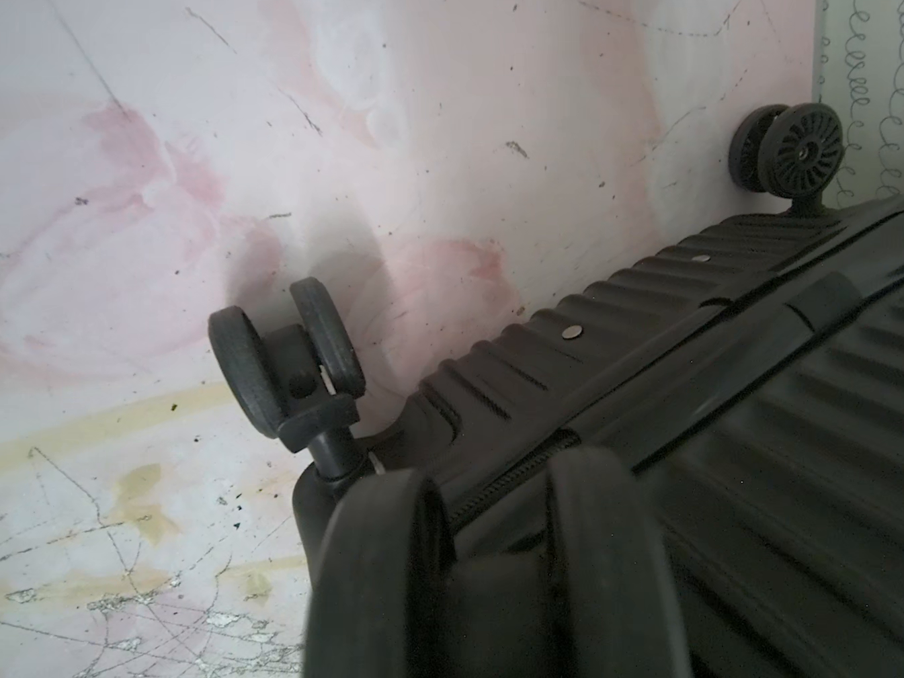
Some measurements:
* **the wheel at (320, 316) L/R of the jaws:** left
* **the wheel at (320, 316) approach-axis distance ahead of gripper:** 12 cm
